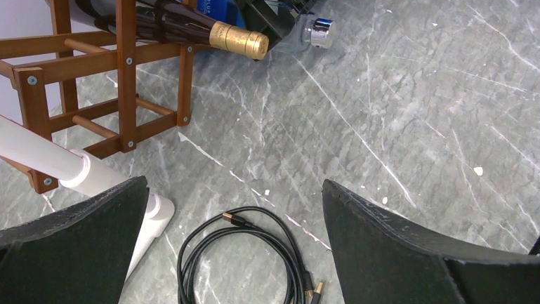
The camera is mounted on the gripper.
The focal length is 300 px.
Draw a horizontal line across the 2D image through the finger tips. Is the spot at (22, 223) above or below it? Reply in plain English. In the 2D image, the spot at (22, 223) is below the finger tips.
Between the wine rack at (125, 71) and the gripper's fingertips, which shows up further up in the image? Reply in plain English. In the image, the wine rack at (125, 71) appears further up.
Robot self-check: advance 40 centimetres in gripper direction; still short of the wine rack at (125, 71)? no
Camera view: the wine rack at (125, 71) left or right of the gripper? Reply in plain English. For the wine rack at (125, 71), it's left.
